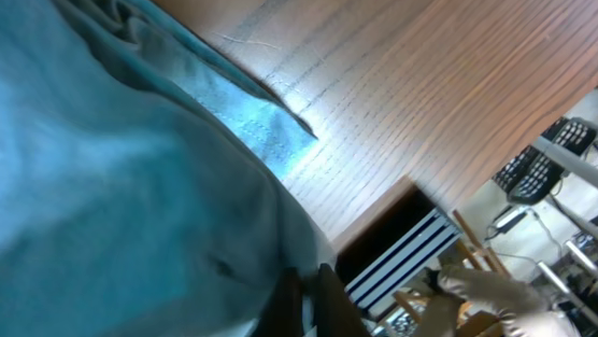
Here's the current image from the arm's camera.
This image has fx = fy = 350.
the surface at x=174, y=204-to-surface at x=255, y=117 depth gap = 2.7 centimetres
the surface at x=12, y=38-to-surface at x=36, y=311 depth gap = 3.6 centimetres
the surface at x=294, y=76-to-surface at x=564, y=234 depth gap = 212.2 centimetres
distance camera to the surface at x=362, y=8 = 15.4 centimetres
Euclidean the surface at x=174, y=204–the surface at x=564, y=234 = 285.1 centimetres
